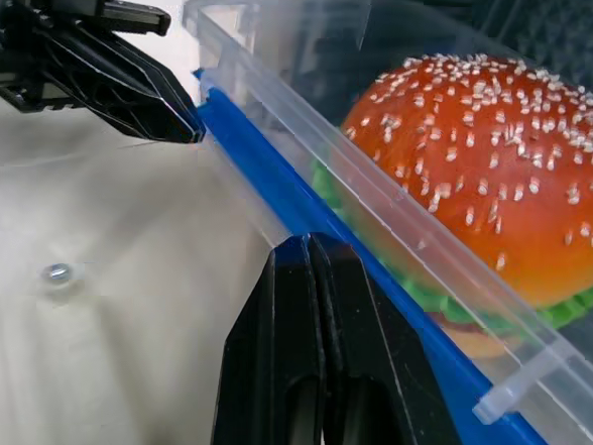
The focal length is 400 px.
depth to the point at 465,410:
0.091 m
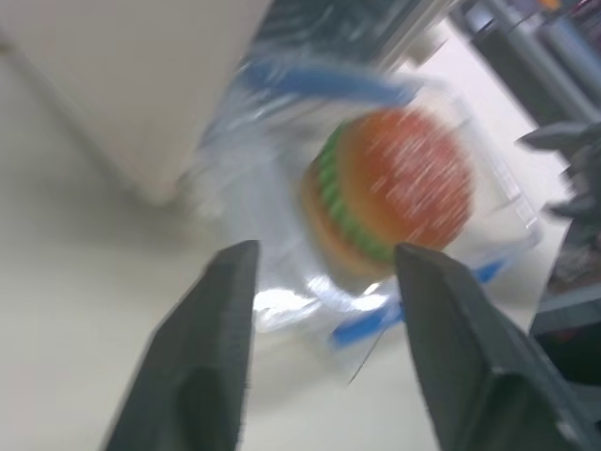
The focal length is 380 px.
depth to the point at 341,242:
0.222 m
